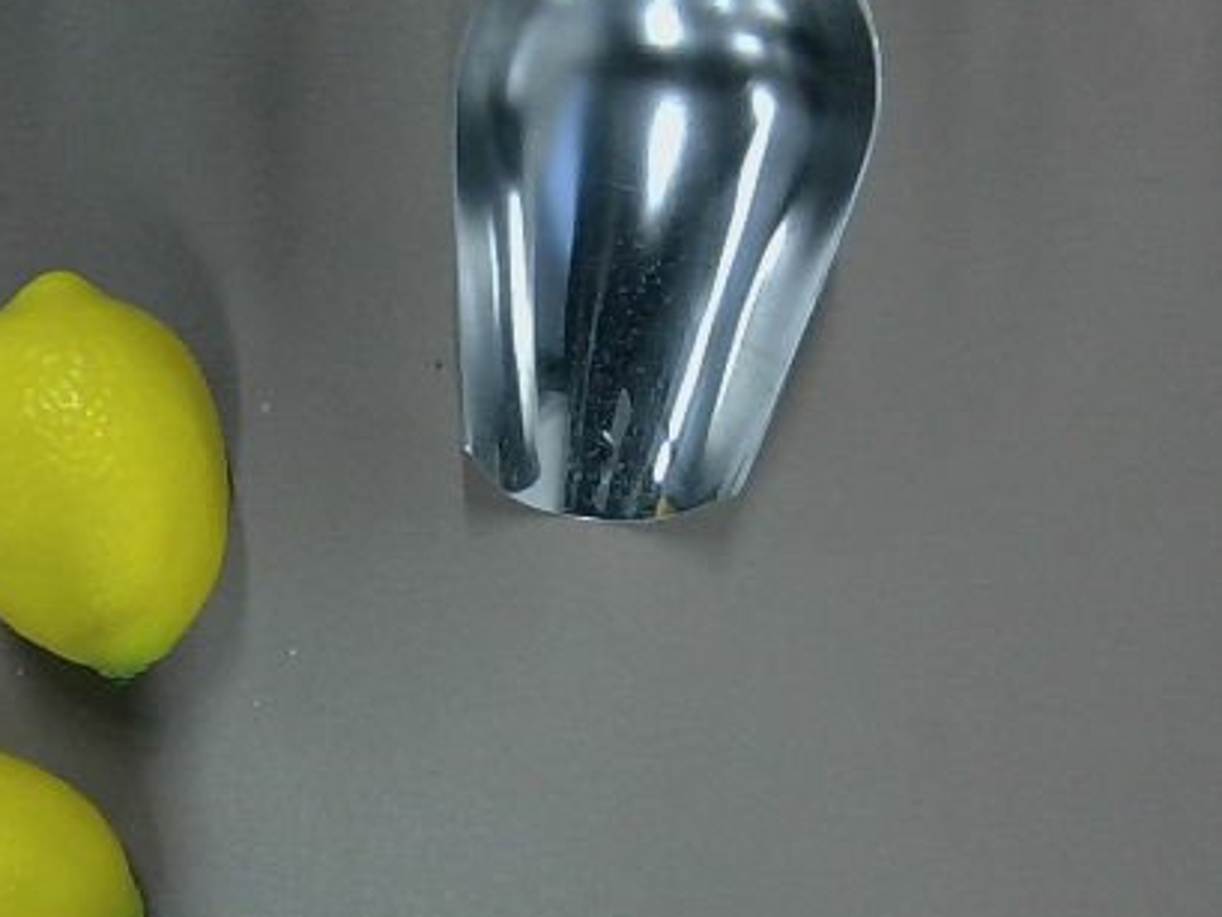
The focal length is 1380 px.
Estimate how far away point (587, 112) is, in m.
0.321
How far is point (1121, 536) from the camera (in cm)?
36.9
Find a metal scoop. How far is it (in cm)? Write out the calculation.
Position in the image: (667, 64)
Edge pixels: (458, 192), (855, 192)
Span in pixels = 855 - 458 = 397 px
Actual span ≈ 9.4 cm
Depth = focal length * actual span / span in pixels = 1380 * 9.4 / 397 = 32.7 cm
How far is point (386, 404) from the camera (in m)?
0.361
